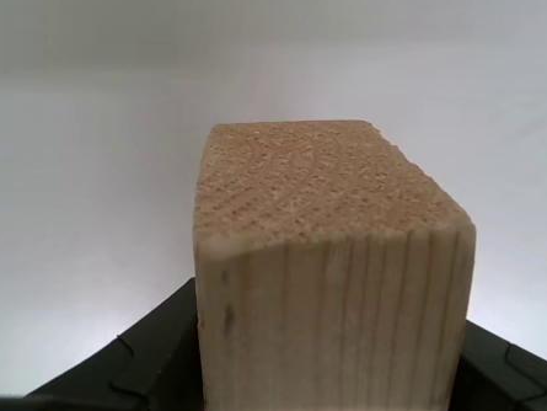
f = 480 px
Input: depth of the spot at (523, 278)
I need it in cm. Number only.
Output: 20.9
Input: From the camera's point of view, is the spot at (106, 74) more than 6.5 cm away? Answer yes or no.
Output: yes
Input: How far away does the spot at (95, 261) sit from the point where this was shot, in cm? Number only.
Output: 17.4
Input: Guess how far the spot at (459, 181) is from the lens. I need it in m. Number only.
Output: 0.190
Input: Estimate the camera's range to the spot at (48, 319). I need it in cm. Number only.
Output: 17.7
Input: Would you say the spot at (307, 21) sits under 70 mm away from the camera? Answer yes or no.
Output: no
